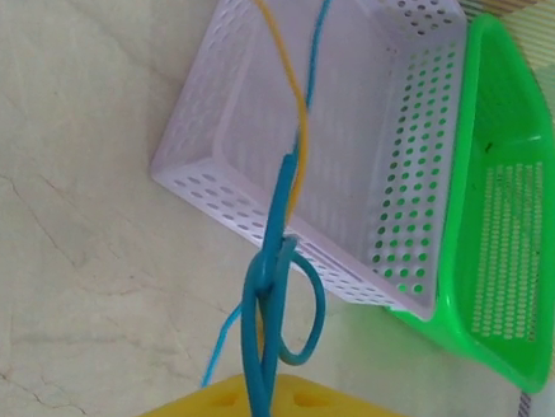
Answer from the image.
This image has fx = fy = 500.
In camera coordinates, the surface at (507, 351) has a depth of 578 millimetres.
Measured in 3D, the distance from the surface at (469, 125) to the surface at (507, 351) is 278 millimetres.
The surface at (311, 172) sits 447 millimetres from the camera.
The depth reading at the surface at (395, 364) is 514 millimetres.
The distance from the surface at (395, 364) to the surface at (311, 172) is 222 millimetres.
